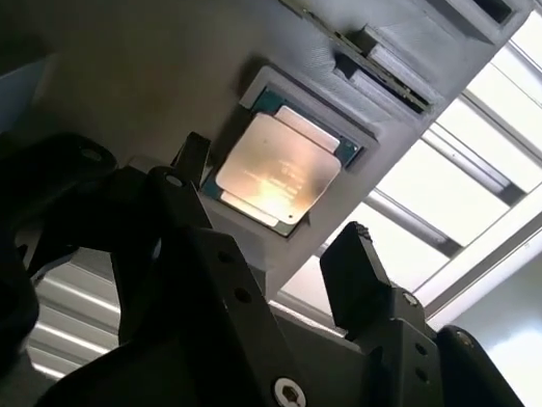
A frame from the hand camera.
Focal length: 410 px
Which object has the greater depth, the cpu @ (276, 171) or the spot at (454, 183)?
the spot at (454, 183)
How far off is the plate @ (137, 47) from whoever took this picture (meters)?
0.156 meters
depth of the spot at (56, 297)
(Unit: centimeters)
22.9 centimeters
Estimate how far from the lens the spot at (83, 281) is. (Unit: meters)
0.224 meters
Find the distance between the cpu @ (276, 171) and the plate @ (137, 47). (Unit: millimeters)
72 millimeters
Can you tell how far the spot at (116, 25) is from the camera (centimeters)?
15.2 centimeters
